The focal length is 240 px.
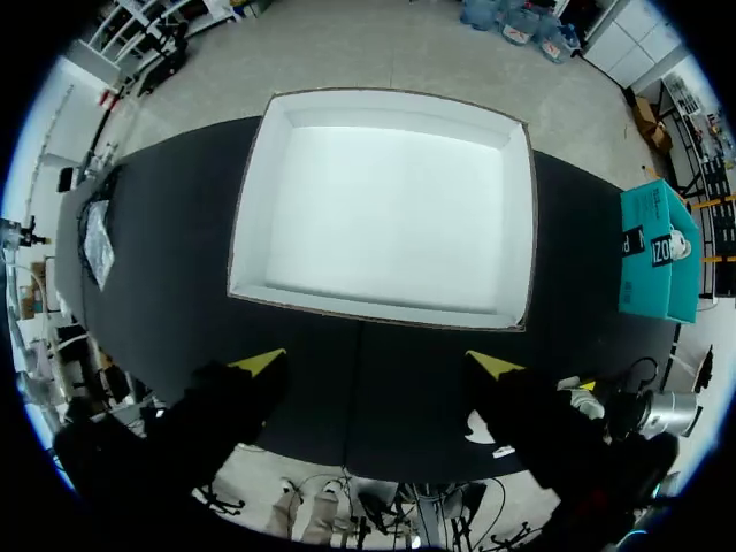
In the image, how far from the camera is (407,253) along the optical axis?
354mm

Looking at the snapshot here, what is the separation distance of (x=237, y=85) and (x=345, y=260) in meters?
1.850

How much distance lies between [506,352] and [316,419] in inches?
13.81

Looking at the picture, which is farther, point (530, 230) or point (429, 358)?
point (429, 358)

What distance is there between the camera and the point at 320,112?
314mm

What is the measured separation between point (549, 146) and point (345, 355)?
1610 millimetres

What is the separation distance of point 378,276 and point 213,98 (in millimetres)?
2001

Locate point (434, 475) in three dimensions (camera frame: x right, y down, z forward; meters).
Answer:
(0.127, 0.424, 0.356)

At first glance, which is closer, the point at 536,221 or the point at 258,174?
the point at 536,221

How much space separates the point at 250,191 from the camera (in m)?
0.282

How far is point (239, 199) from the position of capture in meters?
0.265

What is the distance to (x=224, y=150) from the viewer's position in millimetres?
382

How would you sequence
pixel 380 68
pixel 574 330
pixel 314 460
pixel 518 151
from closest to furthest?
pixel 518 151
pixel 574 330
pixel 314 460
pixel 380 68

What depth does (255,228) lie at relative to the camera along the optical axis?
12.44 inches

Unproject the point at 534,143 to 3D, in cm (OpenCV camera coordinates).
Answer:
(97.1, -76.9, 106.7)

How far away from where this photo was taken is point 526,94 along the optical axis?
106.1 cm

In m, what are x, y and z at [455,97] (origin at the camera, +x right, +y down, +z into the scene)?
(0.491, -1.025, 1.098)

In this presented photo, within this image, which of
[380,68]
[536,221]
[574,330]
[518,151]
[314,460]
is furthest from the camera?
[380,68]

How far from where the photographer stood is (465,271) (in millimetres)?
349

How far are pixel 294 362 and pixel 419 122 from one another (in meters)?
0.434

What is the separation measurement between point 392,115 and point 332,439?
560mm

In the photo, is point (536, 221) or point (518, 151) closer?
point (536, 221)

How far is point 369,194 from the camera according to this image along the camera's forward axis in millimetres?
356
